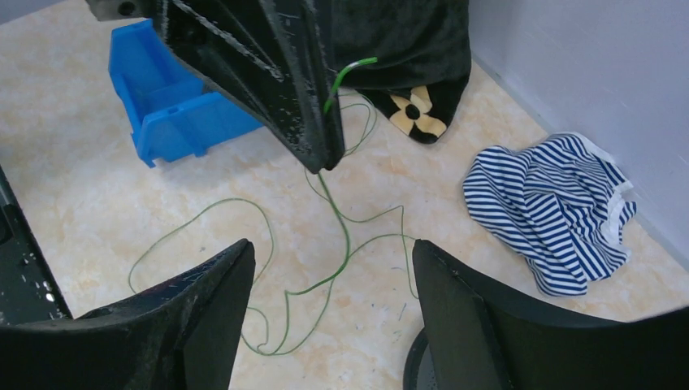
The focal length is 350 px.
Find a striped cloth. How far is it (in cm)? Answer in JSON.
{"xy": [543, 191], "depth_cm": 48.4}
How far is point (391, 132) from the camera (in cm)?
54.5
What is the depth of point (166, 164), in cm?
50.0
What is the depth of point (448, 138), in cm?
55.0
